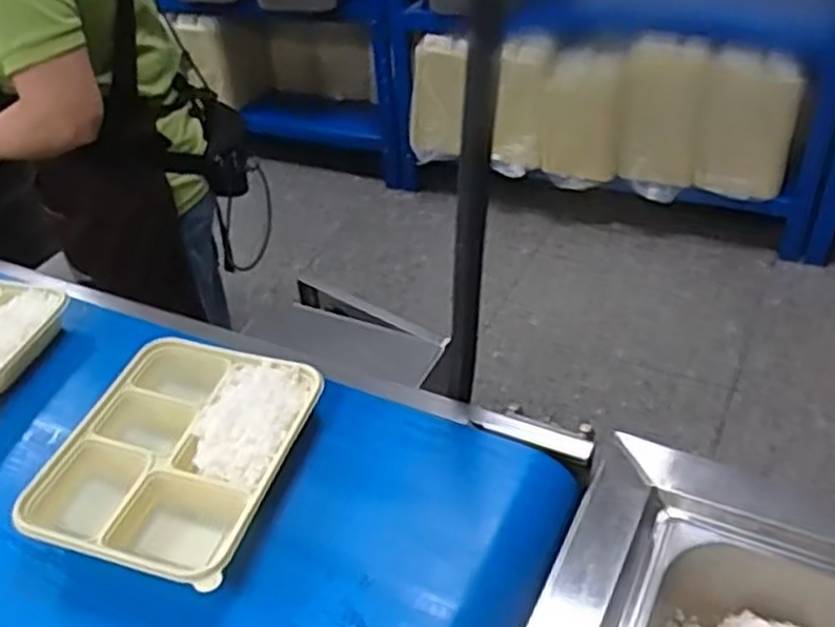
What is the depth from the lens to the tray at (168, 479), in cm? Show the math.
Edges: (12, 522), (321, 377)
True size across the line of sight ≈ 31.7 cm
Size in the image = √((321 − 12)² + (522 − 377)²) = 341 px
Focal length ≈ 810 px
Distance = focal length × true size / size in the image = 810 × 31.7 / 341 = 75.3 cm
